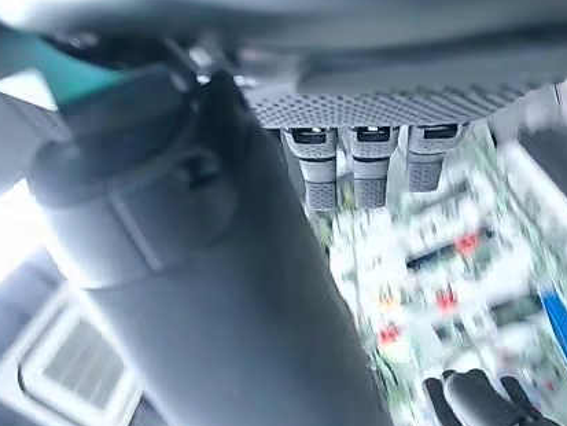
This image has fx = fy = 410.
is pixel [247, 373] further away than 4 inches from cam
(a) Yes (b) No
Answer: b
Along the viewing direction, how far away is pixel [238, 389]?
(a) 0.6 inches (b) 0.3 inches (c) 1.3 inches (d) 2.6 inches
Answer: d
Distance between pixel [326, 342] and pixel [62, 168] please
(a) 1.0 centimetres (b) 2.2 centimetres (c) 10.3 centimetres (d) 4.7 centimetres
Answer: d
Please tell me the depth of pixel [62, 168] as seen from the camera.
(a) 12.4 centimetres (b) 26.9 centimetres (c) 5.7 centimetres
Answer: c
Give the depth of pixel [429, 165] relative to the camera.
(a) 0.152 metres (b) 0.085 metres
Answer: a
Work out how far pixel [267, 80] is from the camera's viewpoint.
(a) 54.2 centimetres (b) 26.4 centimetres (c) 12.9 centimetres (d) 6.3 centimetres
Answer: d
